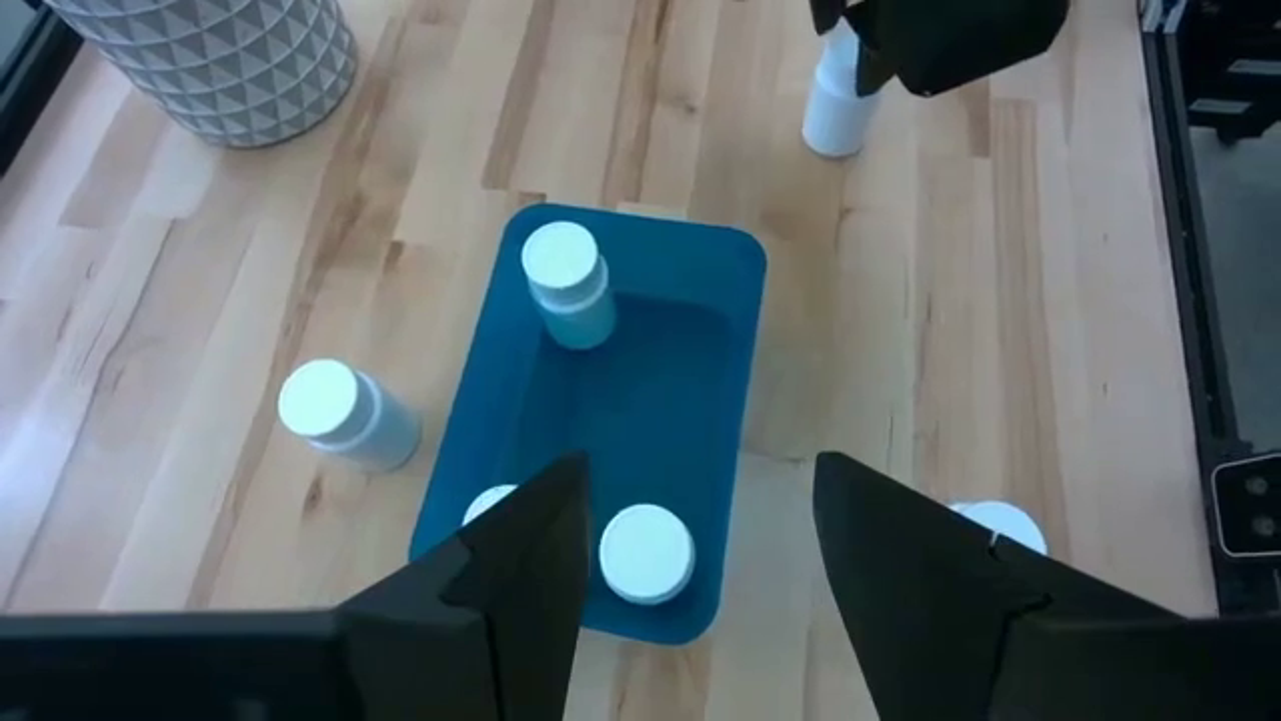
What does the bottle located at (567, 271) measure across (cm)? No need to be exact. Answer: Around 4 cm across.
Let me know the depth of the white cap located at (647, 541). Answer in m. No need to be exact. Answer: It's 0.25 m away.
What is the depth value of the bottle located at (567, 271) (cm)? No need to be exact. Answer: That's 30 cm.
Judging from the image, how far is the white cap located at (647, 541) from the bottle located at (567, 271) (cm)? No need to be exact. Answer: Looks like 13 cm.
